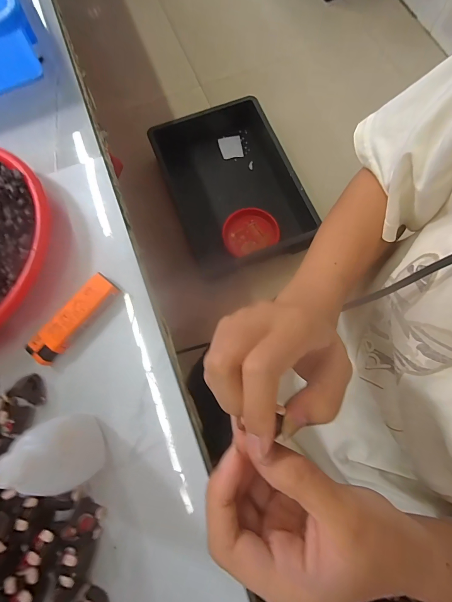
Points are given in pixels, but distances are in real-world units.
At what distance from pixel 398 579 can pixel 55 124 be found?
0.43 meters

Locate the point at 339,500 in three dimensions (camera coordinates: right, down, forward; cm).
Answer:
(5.2, 9.2, 14.2)

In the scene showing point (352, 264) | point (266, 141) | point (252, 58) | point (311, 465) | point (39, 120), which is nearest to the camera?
point (311, 465)

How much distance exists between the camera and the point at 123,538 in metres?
0.21

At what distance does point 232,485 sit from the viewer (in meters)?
0.14

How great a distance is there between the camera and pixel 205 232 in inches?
52.67

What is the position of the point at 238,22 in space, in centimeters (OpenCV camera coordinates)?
(5.7, -130.4, 144.5)

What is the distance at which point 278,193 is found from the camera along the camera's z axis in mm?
1278

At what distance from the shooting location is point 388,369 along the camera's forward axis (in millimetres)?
286

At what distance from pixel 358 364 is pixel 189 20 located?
5.947 feet

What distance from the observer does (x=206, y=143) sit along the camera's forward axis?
4.090 ft

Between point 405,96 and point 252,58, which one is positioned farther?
point 252,58

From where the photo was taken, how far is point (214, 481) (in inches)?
5.64

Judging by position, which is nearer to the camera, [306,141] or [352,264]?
[352,264]

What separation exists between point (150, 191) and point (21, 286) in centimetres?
109.3

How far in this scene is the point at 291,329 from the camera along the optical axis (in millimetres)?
153

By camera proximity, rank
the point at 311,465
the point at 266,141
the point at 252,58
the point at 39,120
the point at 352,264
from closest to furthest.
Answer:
the point at 311,465 < the point at 352,264 < the point at 39,120 < the point at 266,141 < the point at 252,58

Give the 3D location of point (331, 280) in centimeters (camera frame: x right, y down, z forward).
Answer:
(8.4, -1.6, 24.5)

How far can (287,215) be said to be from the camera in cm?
128.5

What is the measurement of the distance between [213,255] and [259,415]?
123.8 centimetres

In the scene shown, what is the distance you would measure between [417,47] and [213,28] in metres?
0.97

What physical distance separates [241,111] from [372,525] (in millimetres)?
1370

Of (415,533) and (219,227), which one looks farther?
(219,227)
